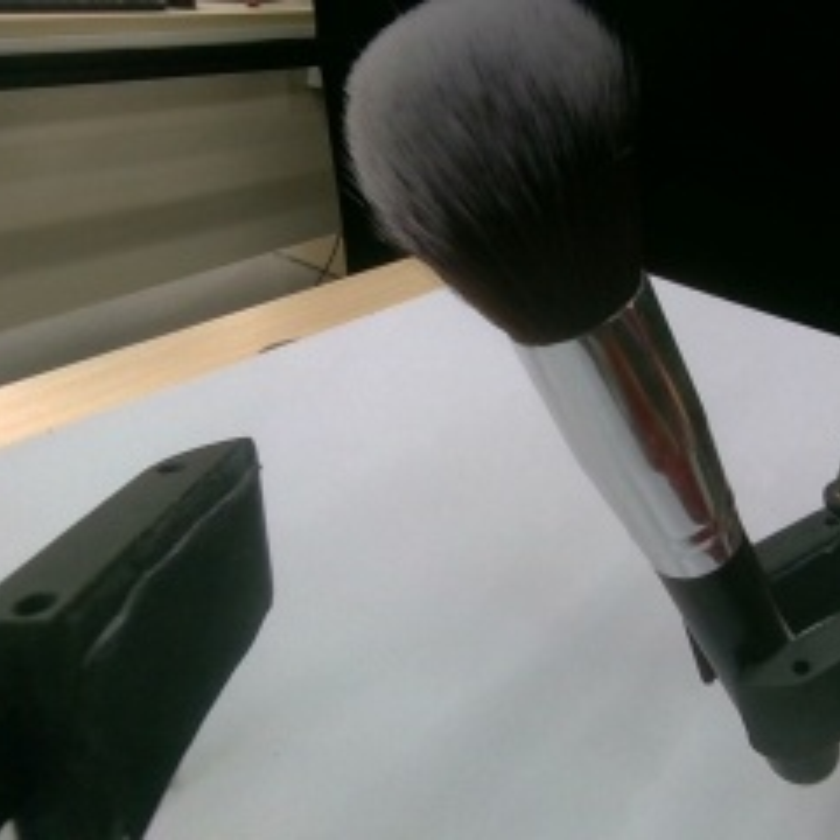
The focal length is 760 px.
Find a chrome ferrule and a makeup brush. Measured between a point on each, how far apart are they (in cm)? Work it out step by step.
Chrome ferrule: at (614, 383), depth: about 9.8 cm
Makeup brush: at (488, 110), depth: about 7.5 cm
Gap across the image: about 3.0 cm
Depth gap = 9.8 - 7.5 = 2.3 cm
Straight-line distance = sqrt(gap across the image^2 + depth gap^2) = sqrt(3.0^2 + 2.3^2) = 3.8 cm
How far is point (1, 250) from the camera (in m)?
1.30
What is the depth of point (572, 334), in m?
0.09
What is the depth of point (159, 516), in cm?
7.3
